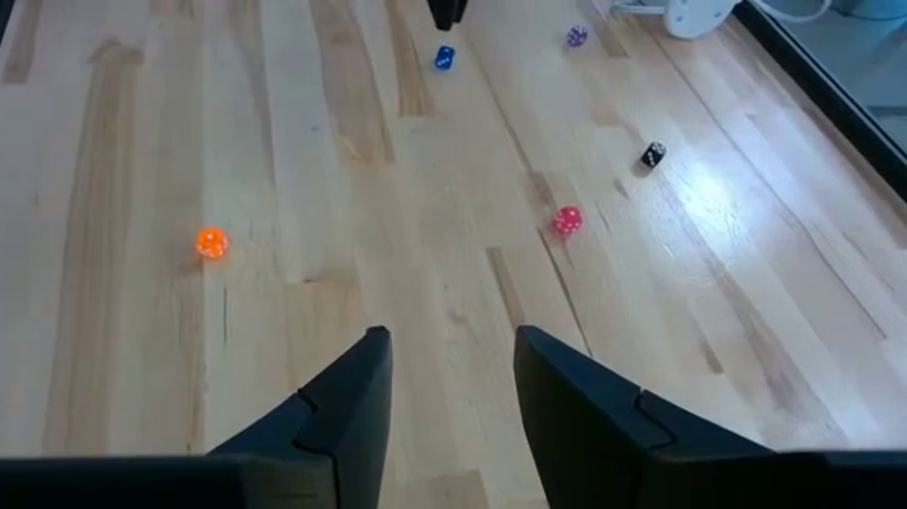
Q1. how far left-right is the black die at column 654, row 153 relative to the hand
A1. My estimate is 18.1 centimeters to the right.

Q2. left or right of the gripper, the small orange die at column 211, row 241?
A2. Easy: left.

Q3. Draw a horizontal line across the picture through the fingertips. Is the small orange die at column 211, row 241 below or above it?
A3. In the picture, the small orange die at column 211, row 241 is above the fingertips.

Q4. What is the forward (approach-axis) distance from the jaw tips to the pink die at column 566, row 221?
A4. It's 24.3 centimeters.

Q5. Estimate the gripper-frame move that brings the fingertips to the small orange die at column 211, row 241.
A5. Go 13.2 centimeters to the left, 3.0 centimeters down and 18.2 centimeters forward.

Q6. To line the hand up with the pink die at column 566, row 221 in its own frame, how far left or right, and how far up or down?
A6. In the end effector's frame, pointing the fingers straight at the pink die at column 566, row 221 calls for a shift of 9.3 centimeters to the right and 3.4 centimeters down.

